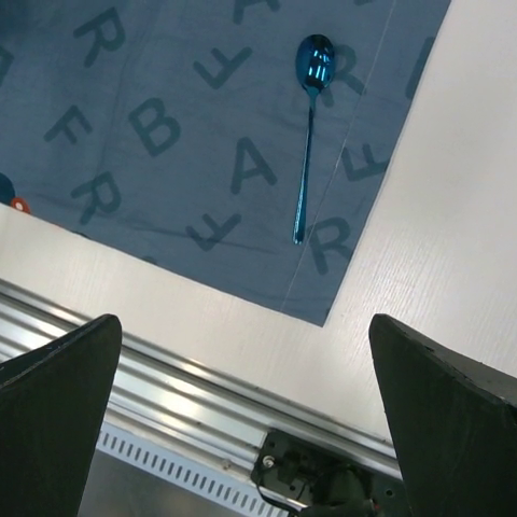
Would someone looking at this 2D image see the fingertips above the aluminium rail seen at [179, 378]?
Yes.
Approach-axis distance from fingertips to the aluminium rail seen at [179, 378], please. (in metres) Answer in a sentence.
Depth-wise, along the approach, the aluminium rail seen at [179, 378] lies in front of the fingers by 0.136 m.
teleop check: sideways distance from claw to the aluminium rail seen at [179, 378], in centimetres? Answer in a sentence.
Measured left/right from the fingertips, the aluminium rail seen at [179, 378] sits 8.5 cm left.
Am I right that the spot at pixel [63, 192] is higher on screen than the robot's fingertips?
Yes.
